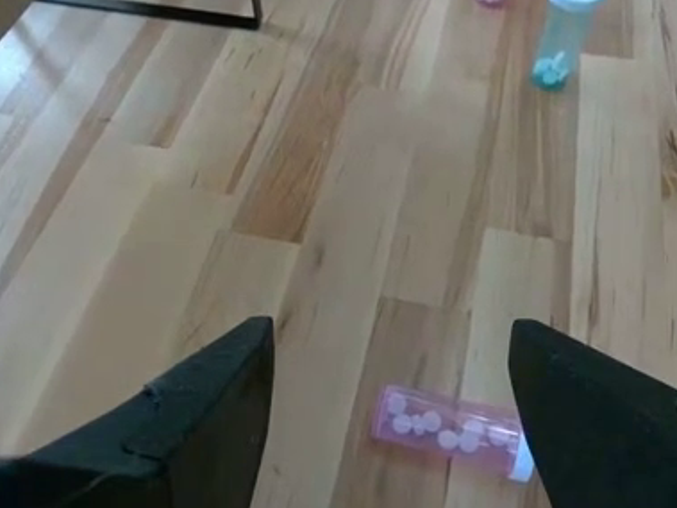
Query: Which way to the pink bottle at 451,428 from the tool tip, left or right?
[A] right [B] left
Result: [A]
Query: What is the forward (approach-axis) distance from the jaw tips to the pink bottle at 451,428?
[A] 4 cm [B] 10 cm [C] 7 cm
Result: [B]
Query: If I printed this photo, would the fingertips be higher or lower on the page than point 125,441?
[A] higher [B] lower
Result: [A]
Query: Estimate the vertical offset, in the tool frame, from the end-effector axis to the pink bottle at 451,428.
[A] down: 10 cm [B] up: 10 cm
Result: [A]
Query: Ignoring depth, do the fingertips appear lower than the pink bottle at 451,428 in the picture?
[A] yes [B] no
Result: [B]
